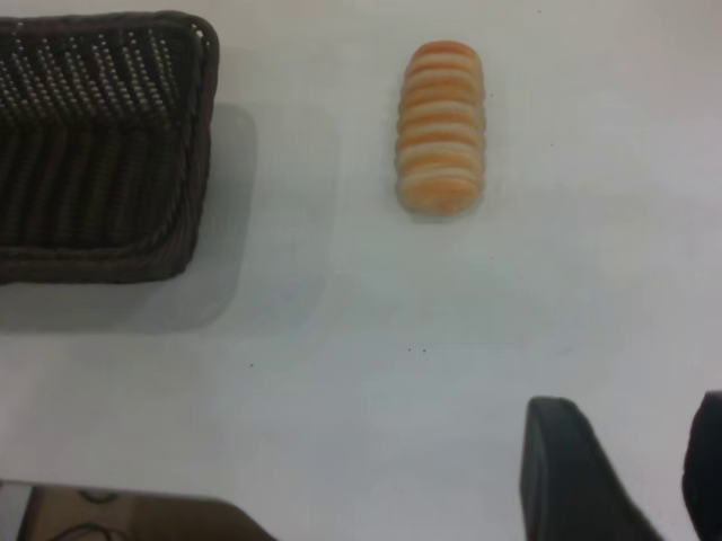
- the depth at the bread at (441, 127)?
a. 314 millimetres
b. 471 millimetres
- b
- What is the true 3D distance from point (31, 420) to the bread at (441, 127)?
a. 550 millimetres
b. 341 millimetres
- b
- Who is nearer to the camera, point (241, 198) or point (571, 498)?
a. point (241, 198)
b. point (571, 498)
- b
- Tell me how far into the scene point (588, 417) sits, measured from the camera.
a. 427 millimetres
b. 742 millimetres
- a
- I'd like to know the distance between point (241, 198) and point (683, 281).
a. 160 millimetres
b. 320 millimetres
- b
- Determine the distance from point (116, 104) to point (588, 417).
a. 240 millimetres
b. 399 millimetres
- b
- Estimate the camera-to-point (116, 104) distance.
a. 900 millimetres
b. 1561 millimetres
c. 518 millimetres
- c
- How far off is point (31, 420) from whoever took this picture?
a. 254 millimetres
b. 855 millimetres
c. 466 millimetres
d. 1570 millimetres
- c
